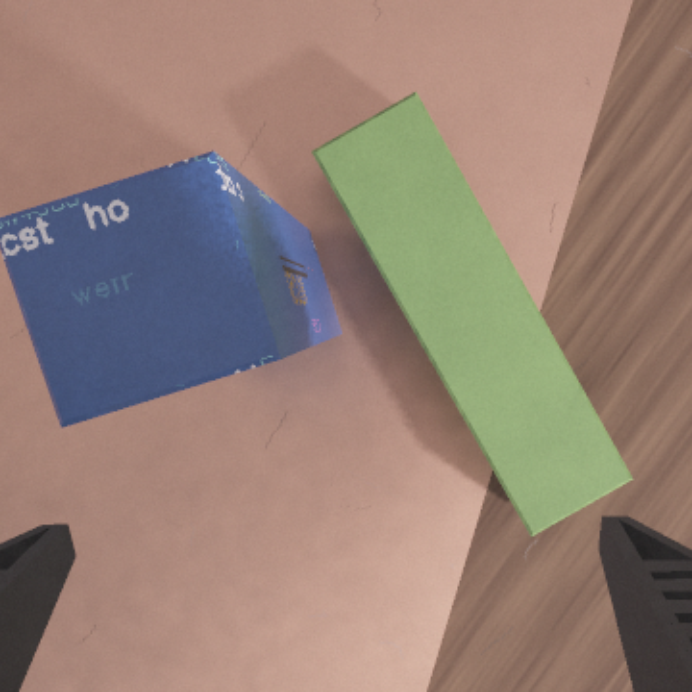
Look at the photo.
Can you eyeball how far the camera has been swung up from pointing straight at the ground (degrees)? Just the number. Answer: 5
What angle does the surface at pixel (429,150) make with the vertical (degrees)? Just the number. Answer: 90
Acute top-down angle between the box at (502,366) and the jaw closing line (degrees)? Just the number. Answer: 61
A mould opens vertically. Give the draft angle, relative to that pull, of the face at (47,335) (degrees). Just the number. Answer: 89
